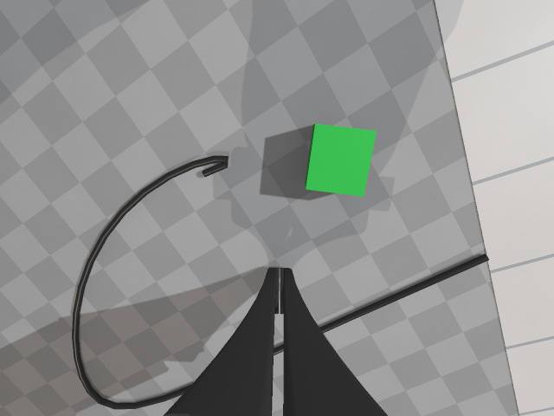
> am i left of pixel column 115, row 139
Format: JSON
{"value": false}
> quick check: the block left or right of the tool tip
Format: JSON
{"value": "right"}
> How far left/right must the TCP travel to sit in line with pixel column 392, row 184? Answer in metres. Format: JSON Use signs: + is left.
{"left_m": -0.06}
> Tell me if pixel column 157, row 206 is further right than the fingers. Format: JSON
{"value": false}
